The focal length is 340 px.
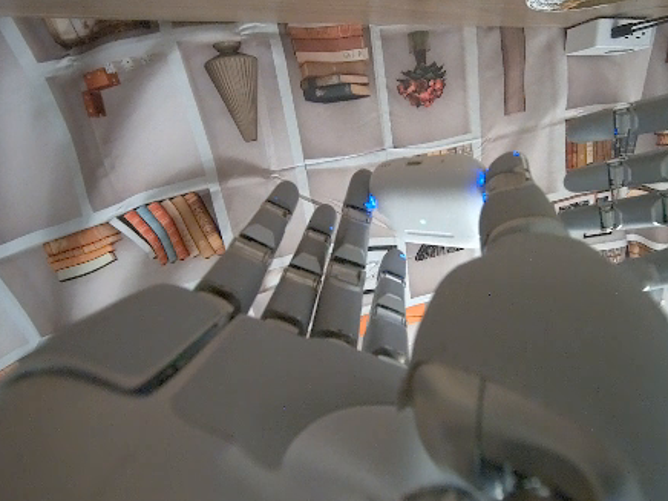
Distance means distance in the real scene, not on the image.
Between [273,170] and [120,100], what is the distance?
0.764 ft

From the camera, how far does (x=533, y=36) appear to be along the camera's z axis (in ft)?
2.097

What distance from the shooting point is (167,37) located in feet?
1.725

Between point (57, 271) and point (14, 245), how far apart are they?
6.2cm

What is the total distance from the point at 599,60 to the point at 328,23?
23.07 inches

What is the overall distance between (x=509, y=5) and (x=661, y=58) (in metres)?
0.507

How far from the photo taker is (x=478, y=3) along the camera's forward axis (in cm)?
50.3

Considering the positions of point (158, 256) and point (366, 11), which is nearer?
point (366, 11)

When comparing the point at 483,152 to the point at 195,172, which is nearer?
the point at 195,172

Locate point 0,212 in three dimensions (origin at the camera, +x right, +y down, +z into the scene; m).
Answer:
(-0.491, -0.052, 0.564)

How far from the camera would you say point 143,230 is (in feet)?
2.019

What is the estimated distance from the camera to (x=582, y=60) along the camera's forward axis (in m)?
0.672

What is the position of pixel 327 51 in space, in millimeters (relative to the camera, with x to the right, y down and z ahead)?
(-7, -301, 571)

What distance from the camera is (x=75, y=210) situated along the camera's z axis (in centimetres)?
57.6

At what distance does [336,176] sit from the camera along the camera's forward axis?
0.631m

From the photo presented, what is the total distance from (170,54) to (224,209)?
219mm

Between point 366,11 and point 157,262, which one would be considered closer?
point 366,11

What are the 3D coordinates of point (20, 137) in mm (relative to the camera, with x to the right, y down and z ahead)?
(-447, -150, 546)

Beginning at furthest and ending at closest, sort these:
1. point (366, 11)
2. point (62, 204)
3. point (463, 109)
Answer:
point (463, 109)
point (62, 204)
point (366, 11)

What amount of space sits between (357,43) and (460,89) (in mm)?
209

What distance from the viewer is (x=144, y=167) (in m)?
0.578

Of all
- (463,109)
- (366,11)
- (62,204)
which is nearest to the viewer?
(366,11)

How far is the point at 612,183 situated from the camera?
7.15 inches
